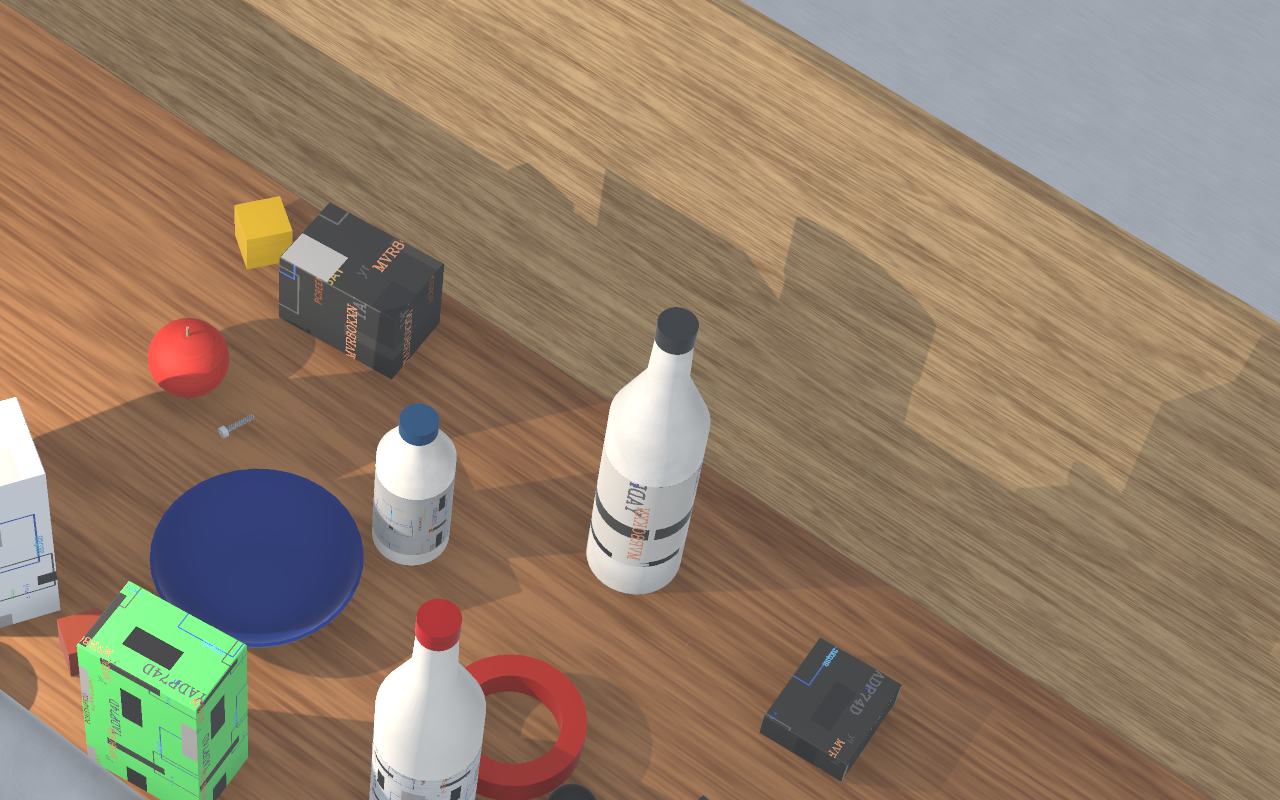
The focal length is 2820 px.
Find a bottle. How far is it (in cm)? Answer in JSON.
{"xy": [413, 488], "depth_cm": 213.2}
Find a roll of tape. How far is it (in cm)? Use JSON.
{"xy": [561, 707], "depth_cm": 212.9}
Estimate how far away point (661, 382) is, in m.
2.04
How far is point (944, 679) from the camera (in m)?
2.21
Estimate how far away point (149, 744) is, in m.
2.01
